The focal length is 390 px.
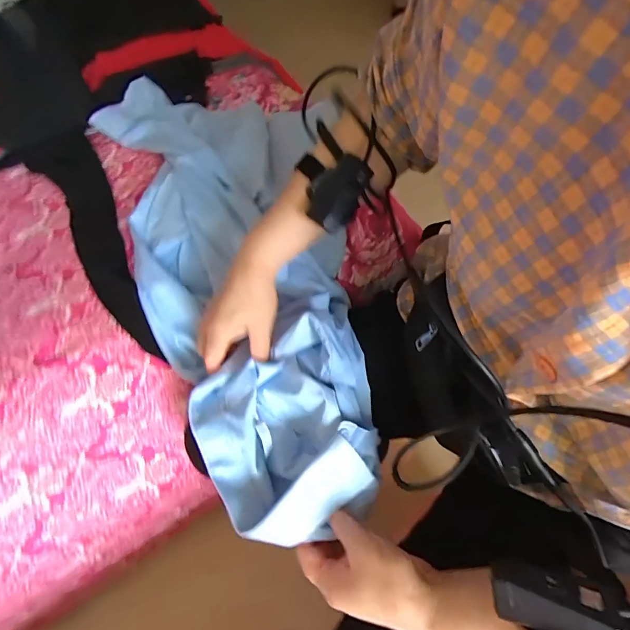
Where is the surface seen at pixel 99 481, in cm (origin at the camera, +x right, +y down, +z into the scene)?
(-29.6, 22.9, 53.6)

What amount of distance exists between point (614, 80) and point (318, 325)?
304mm

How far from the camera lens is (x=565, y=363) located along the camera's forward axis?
0.681 feet

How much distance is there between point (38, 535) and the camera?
51.7 cm

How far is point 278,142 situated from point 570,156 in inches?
20.26

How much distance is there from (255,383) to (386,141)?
274 mm

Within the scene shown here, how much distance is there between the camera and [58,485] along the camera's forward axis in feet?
1.68

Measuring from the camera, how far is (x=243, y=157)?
1.783 ft

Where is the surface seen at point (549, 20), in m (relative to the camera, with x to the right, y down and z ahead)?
(0.104, -0.131, 0.174)

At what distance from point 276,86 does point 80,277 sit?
47.2 cm

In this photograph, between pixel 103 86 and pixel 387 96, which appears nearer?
pixel 387 96

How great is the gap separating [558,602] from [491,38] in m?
0.33

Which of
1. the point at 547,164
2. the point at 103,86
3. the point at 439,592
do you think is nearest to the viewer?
the point at 547,164

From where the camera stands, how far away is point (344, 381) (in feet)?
1.40

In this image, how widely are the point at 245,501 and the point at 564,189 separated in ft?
1.17

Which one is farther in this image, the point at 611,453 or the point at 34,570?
the point at 34,570

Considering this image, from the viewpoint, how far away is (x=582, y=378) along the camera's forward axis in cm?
20.3

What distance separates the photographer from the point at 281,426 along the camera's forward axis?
1.393 feet

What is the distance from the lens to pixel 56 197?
1.990 feet

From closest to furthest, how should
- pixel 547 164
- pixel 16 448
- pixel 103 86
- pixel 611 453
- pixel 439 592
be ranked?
pixel 547 164 < pixel 611 453 < pixel 439 592 < pixel 16 448 < pixel 103 86

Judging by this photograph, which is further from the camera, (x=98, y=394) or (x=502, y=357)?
(x=98, y=394)

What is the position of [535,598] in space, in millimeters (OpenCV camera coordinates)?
(141, 181, 251)

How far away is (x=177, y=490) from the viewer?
22.75 inches
